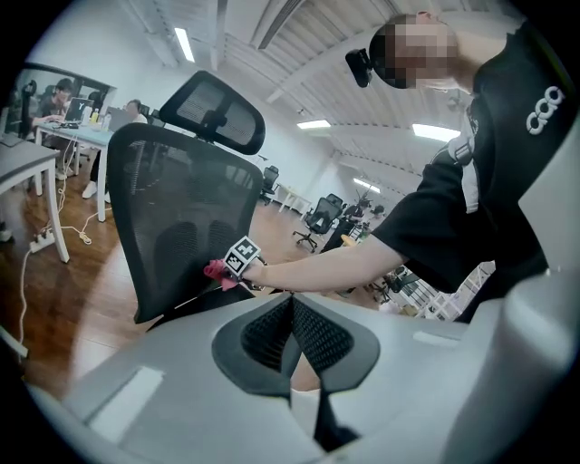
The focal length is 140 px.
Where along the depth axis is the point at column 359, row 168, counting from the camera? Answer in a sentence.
Measured from the camera, the point at column 359, row 168 is 384.7 cm away.
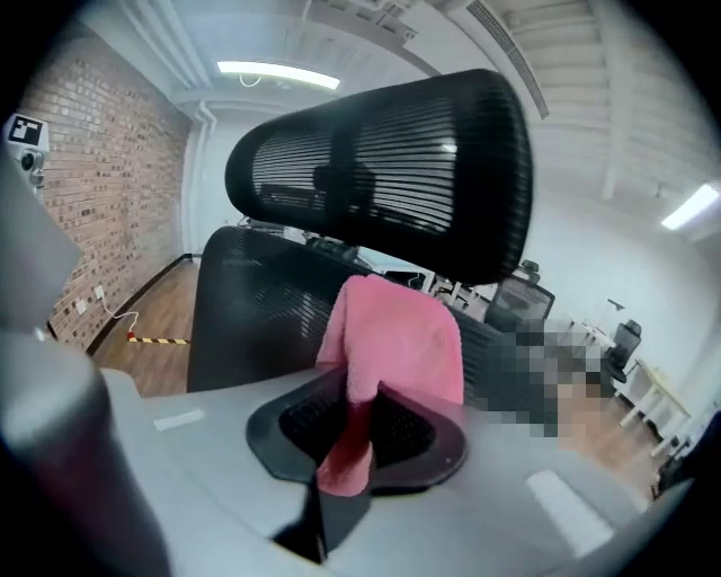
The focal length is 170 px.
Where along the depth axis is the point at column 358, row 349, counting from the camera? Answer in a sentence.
Measured from the camera, the point at column 358, row 349 is 9.4 cm away.
